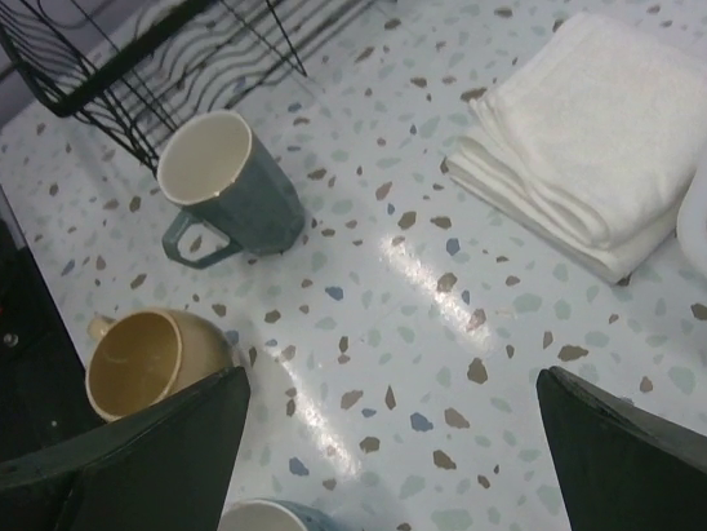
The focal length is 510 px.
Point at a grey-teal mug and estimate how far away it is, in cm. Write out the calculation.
Location: (243, 190)
Opposite edges: (209, 112), (238, 251)
Span in pixels = √((238 - 209)² + (251 - 112)²) = 142 px
Physical span ≈ 11.3 cm
Distance = focal length × physical span / span in pixels = 510 × 11.3 / 142 = 40.6 cm
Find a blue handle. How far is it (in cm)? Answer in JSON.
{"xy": [185, 220], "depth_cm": 38.5}
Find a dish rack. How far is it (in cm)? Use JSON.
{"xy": [185, 58], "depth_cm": 60.9}
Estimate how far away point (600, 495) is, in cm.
10.6
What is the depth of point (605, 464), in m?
0.103
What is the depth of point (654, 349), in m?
0.349
